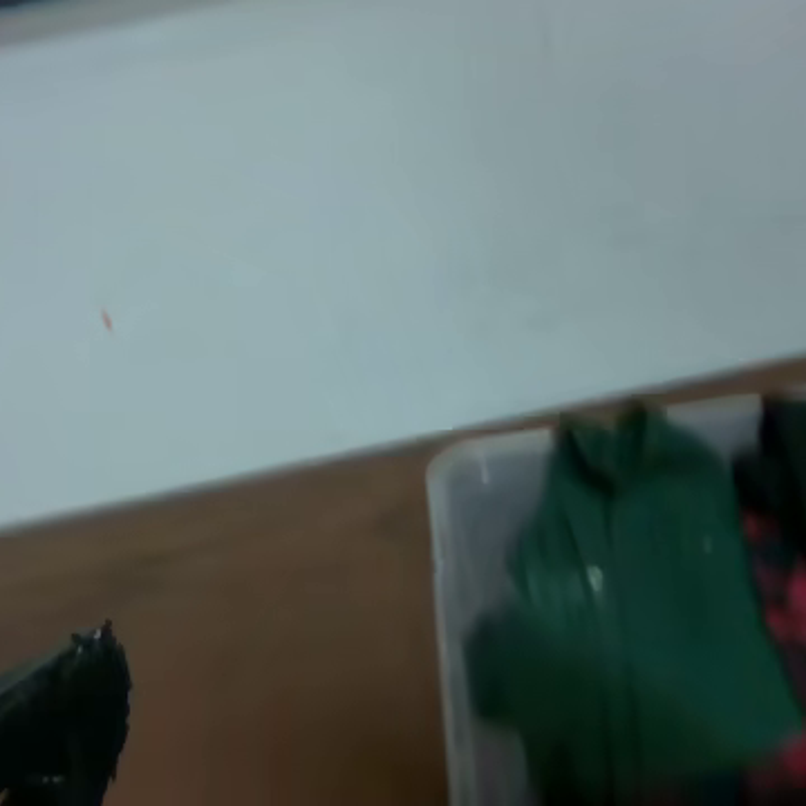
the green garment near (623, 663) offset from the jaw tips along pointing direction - 15.5 cm
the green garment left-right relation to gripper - right
